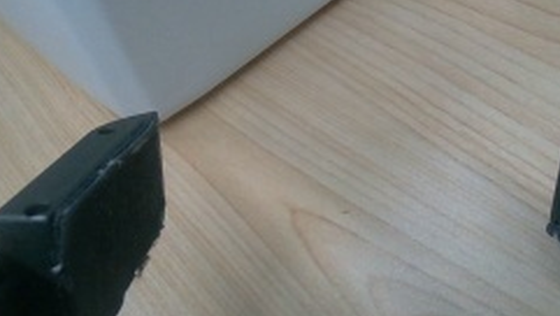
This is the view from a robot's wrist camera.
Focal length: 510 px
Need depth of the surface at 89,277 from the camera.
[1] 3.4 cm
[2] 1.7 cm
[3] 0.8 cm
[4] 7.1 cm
4

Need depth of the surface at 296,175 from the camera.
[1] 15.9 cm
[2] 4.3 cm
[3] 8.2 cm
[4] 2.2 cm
1

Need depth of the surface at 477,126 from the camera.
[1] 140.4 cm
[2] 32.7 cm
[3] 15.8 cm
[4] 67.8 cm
3

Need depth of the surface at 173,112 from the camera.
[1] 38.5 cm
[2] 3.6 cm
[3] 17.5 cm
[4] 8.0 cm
3

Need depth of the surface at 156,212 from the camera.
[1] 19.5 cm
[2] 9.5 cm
2

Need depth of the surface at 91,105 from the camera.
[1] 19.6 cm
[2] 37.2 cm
1

